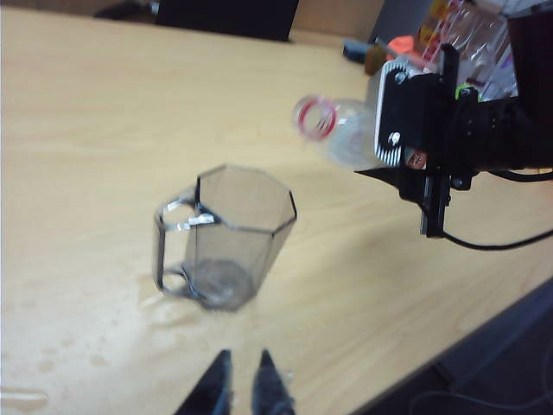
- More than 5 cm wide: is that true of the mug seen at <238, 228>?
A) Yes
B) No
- A
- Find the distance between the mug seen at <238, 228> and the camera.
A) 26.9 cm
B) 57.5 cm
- A
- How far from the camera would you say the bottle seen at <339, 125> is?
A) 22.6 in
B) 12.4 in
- B
